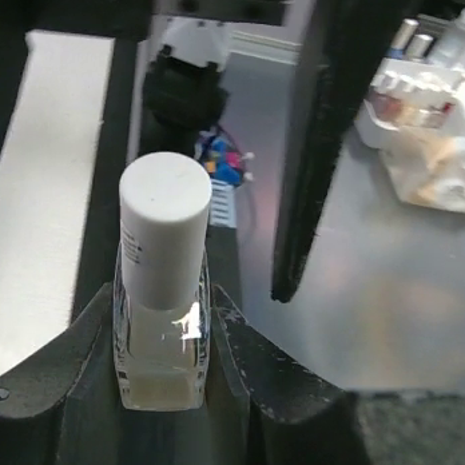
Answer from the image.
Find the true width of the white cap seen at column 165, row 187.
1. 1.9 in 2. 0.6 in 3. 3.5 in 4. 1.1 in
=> 2. 0.6 in
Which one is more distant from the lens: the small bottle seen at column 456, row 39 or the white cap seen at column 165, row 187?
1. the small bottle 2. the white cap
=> 1. the small bottle
